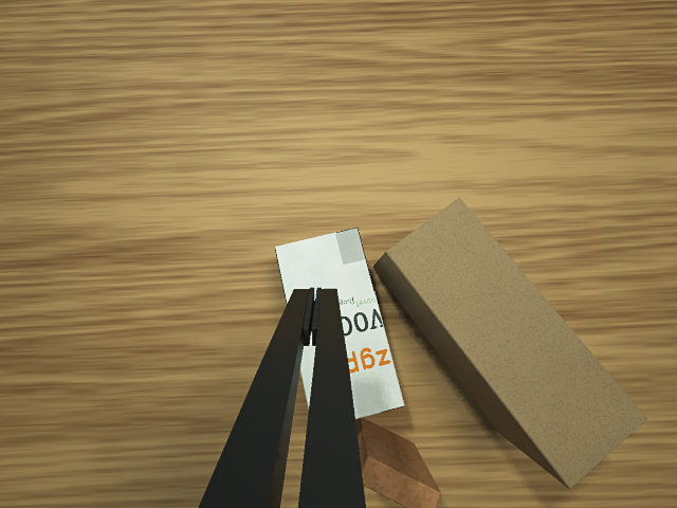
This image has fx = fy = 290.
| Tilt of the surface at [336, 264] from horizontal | 0 degrees |
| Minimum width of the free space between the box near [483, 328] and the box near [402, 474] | 62 mm |
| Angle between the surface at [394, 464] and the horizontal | 89 degrees |
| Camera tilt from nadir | 10 degrees |
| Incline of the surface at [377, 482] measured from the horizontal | 0 degrees |
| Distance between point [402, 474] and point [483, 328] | 102 mm |
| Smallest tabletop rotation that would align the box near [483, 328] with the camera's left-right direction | 54 degrees |
